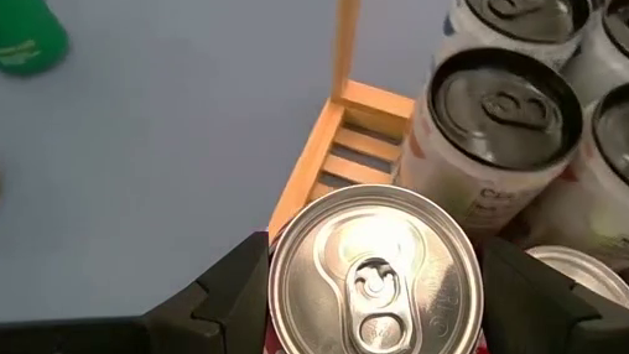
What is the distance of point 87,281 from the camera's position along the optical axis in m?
0.256

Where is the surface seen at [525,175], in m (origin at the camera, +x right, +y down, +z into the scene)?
(0.067, -0.001, 0.125)

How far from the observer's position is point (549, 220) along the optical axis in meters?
0.157

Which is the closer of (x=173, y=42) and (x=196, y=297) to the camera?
(x=196, y=297)

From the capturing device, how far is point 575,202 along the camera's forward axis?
5.58 inches

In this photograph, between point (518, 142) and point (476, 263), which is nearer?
point (476, 263)

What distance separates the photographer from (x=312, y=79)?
353 mm

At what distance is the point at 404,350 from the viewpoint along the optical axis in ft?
0.292

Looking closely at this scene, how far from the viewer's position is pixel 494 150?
129 mm

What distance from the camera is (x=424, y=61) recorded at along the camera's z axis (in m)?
0.367

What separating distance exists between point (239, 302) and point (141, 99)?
0.305 meters

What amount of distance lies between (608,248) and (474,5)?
0.109 meters

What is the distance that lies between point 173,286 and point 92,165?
11.5cm

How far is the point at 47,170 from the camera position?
0.296 meters

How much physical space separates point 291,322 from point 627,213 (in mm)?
116

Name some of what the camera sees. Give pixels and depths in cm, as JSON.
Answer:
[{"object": "red cola can", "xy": [374, 287], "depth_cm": 9.6}]

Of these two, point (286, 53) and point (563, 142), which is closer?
point (563, 142)

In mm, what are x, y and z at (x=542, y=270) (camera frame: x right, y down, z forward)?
(47, 19, 80)
